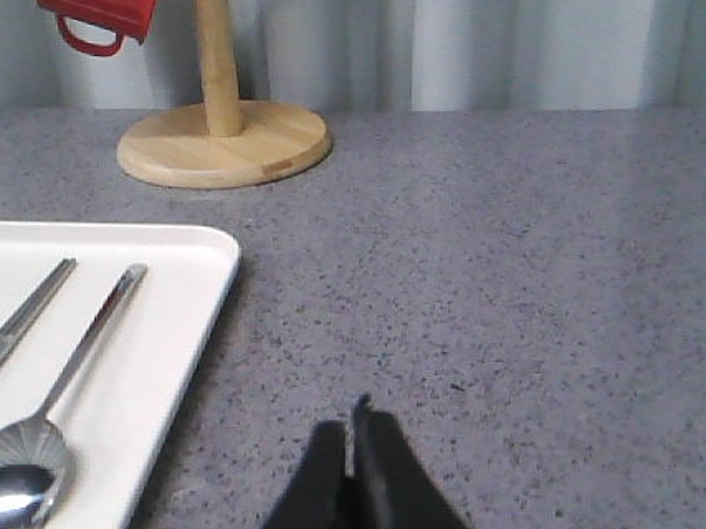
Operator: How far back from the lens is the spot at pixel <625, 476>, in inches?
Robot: Approximately 11.5 inches.
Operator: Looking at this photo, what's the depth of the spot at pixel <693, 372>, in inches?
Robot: The spot at pixel <693, 372> sits about 13.6 inches away.
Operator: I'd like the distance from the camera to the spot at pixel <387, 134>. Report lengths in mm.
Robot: Looks like 593 millimetres.
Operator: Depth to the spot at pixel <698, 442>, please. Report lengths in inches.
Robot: Around 12.1 inches.
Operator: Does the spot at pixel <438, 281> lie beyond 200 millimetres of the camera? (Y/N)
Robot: Y.
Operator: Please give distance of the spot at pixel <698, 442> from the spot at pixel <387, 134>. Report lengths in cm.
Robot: Looks like 34.3 centimetres.
